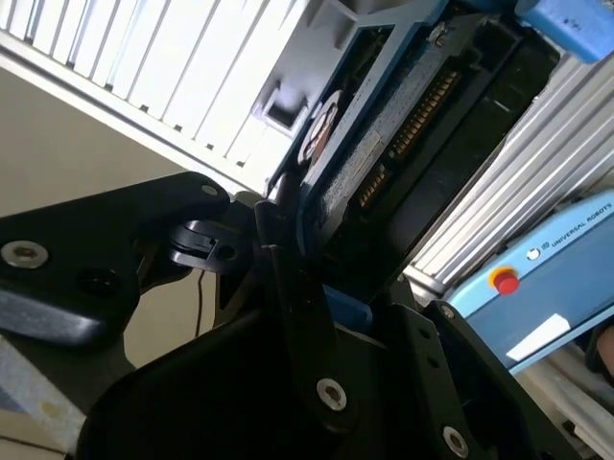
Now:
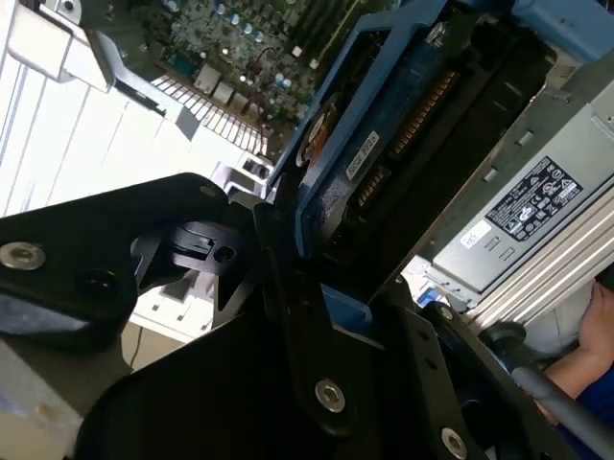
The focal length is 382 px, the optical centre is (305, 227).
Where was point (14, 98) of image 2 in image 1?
out of view
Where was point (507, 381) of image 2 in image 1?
on the gripper
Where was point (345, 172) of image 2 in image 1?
moved
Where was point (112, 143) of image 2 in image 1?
out of view
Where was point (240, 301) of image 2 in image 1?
on the gripper
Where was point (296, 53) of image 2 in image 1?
out of view
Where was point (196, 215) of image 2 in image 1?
on the gripper
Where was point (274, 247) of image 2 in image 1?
on the gripper
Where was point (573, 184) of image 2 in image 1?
out of view
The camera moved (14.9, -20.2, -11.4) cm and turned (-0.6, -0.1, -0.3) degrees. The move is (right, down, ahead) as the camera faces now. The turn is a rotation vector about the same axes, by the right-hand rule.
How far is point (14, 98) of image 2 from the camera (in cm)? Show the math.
In image 1: out of view, so can't triangulate
Depth by eye: about 41.1 cm
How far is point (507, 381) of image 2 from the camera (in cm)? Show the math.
In image 1: it moves with the camera, so can't triangulate
Depth by eye: about 10.3 cm
